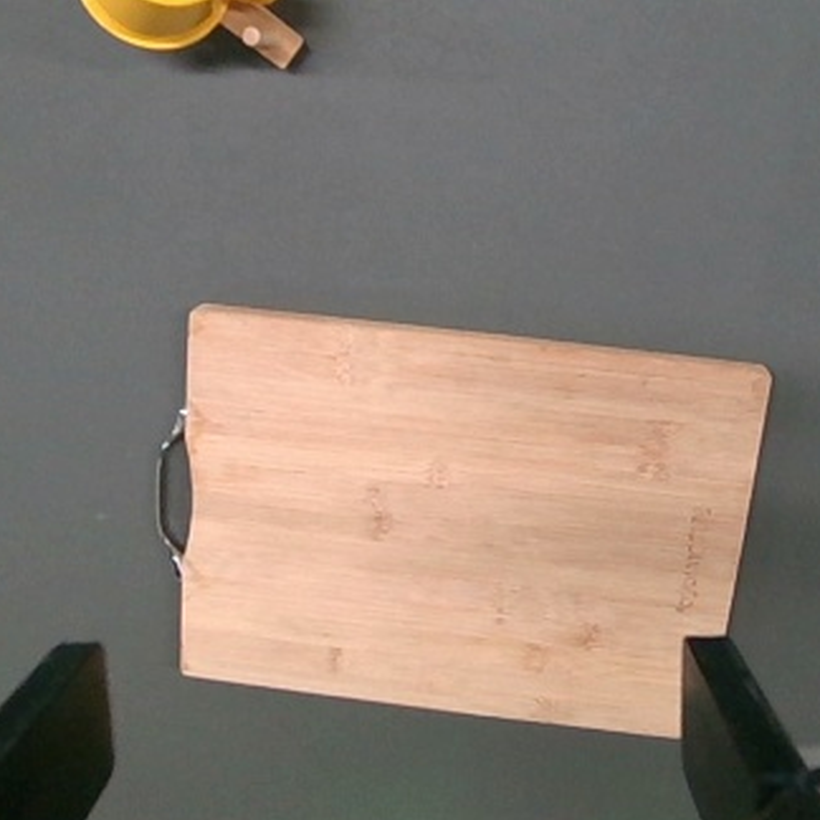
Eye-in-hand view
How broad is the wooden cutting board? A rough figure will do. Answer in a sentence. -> Side to side, the width of the wooden cutting board is about 13 in.
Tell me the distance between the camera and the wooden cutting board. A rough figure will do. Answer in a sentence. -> The estimated depth of the wooden cutting board from the camera is 23 in.
